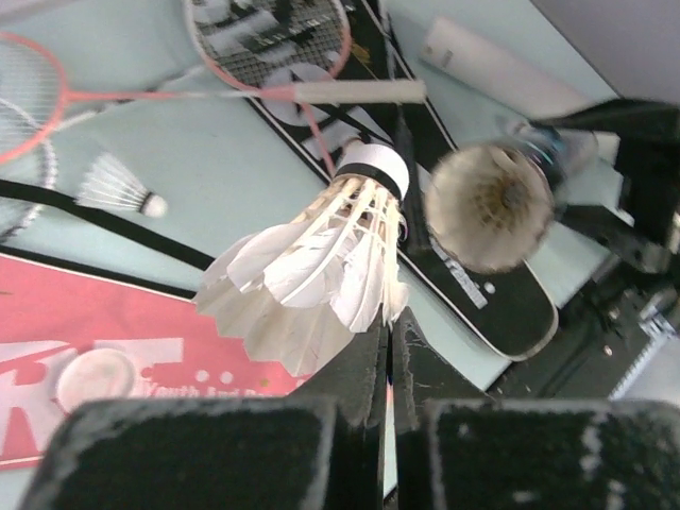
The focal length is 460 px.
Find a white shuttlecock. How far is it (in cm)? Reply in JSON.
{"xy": [300, 284], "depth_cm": 12.0}
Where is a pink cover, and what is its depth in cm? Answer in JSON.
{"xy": [33, 312], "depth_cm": 44.3}
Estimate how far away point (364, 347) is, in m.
0.10
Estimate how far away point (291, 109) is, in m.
0.59
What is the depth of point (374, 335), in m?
0.11
